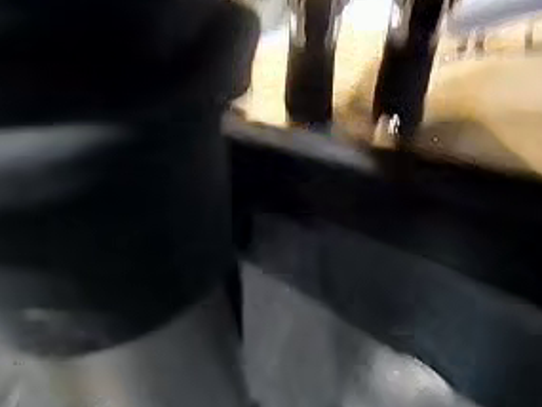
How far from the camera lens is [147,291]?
0.236 ft

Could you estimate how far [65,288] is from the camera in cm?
6.9

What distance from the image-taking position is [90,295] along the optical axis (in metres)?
0.070

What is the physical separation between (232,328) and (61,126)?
0.043 meters

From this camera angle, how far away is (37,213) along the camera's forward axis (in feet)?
0.199

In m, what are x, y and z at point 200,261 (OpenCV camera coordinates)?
(-0.009, 0.007, 0.073)

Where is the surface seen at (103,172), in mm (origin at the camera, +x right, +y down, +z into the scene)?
(-17, -3, 59)

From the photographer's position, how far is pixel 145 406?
8.4 centimetres

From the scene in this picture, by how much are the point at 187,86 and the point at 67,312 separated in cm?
3.3

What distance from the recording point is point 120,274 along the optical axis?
6.9cm

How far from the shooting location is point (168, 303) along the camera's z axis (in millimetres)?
74

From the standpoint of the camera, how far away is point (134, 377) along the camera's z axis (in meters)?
0.080

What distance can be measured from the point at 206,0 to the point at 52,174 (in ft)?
0.076

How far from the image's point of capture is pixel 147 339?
0.251 feet

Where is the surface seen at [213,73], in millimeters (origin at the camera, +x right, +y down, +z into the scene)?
(-6, -14, 60)
